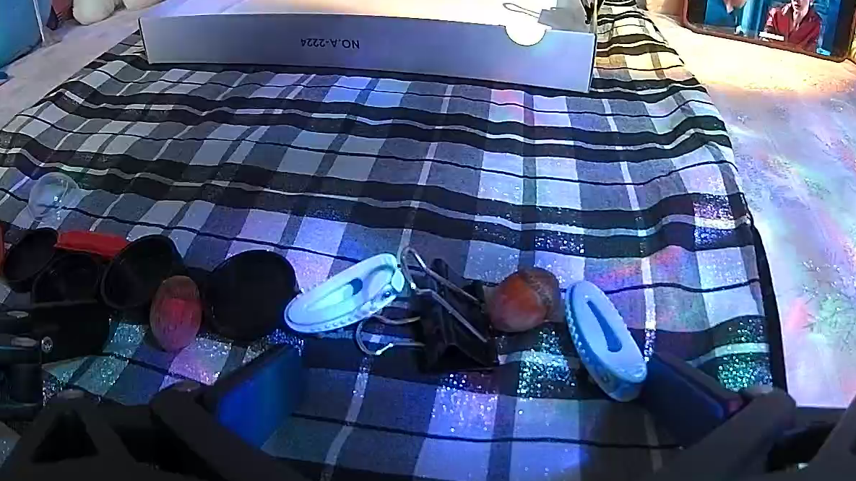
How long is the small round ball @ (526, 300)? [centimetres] Approximately 2.4 centimetres
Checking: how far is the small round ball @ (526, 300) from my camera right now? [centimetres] Approximately 16.0 centimetres
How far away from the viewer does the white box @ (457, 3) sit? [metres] Approximately 0.389 metres
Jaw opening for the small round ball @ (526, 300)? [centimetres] Approximately 1.7 centimetres
